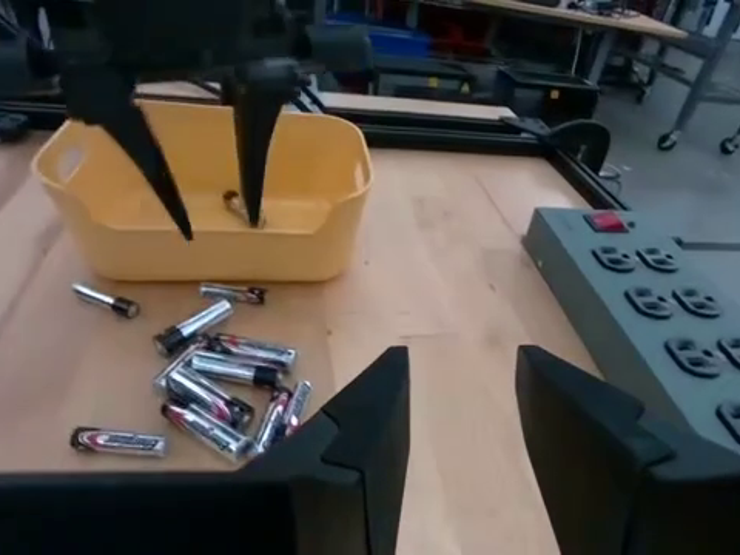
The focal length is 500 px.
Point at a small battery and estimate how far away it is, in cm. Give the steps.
Pixel: (91, 440)
Opposite edges: (71, 438), (165, 445)
Apparent size = √((165 - 71)² + (445 - 438)²) = 94 px
Actual size ≈ 4.2 cm
Depth = focal length × actual size / apparent size = 500 × 4.2 / 94 = 22.3 cm
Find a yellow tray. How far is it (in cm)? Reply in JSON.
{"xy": [136, 247], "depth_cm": 30.9}
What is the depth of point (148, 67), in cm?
22.7
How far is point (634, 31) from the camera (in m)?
2.61
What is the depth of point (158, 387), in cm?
26.6
